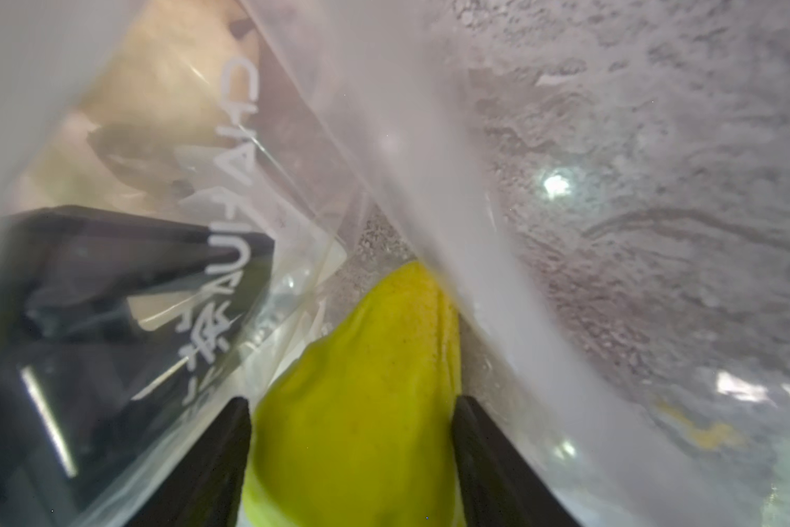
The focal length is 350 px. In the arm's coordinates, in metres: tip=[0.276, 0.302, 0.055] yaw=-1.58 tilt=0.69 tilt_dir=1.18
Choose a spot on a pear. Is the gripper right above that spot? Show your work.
Pear: pixel (362, 399)
Where the gripper would land: (349, 418)
Gap right in the image ≈ 0.004 m
Gap up in the image ≈ 0.007 m
Image right, in the arm's axes = (cos(yaw), sin(yaw)) = (cos(-1.58), sin(-1.58)) = (-0.009, -1.000)
Image up, in the arm's axes = (-sin(yaw), cos(yaw)) = (1.000, -0.009)
Move = gap right × image right + gap up × image up = 0.004 × (-0.009, -1.000) + 0.007 × (1.000, -0.009) = (0.007, -0.004) m
Goal = tip + move = (0.276, 0.302) + (0.007, -0.004) = (0.283, 0.298) m
Length of the move = √(0.007² + (-0.004)²) = 0.008 m
Lined up (within 0.02 m)? 0.008 < 0.02, so yes
